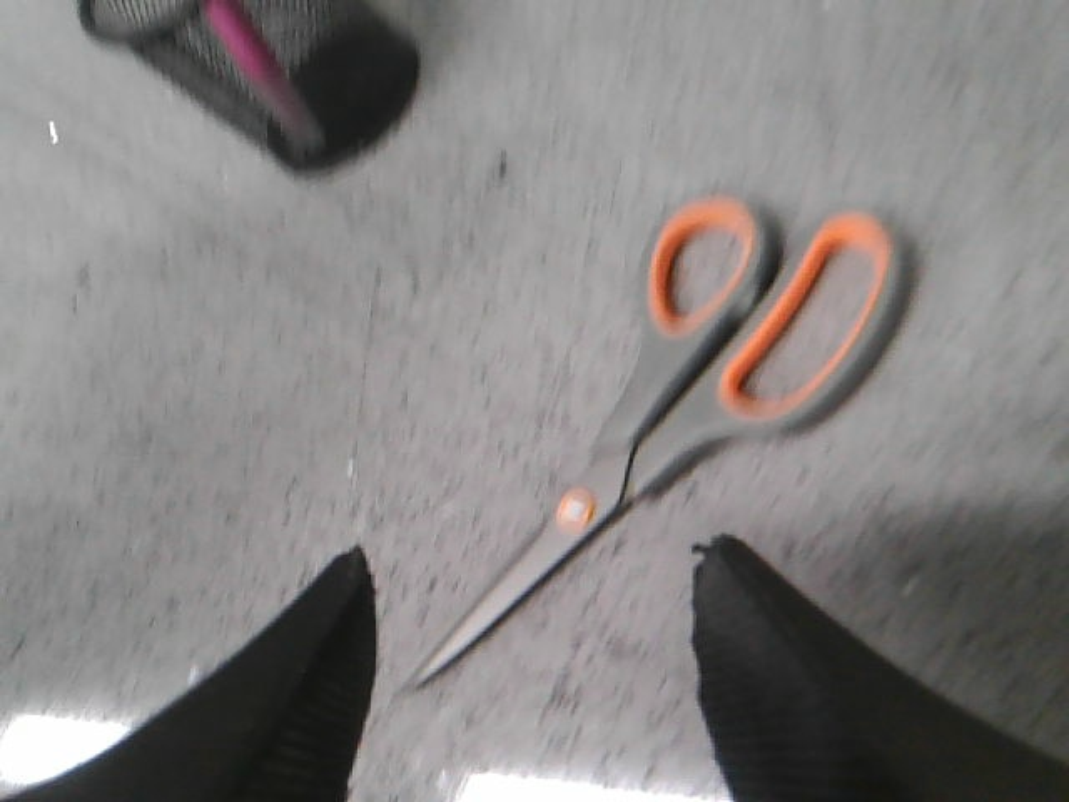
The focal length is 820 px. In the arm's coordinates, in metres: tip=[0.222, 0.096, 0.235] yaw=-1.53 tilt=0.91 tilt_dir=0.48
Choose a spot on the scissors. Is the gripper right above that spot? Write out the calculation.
Scissors: at (685, 401)
Where the gripper would land: (765, 672)
Gap right in the picture ≈ -0.008 m
Gap up in the picture ≈ 0.071 m
Picture right, in the arm's axes = (cos(yaw), sin(yaw)) = (cos(-1.53), sin(-1.53)) = (0.041, -0.999)
Picture up, in the arm's axes = (-sin(yaw), cos(yaw)) = (0.999, 0.041)
Move = gap right · picture right + gap up · picture up = -0.008 · (0.041, -0.999) + 0.071 · (0.999, 0.041) = (0.071, 0.011) m
Goal = tip + move = (0.222, 0.096) + (0.071, 0.011) = (0.293, 0.107) m
Distance to move = √(0.071² + 0.011²) = 0.072 m
Lined up (within 0.02 m)? 0.072 ≥ 0.02, so no
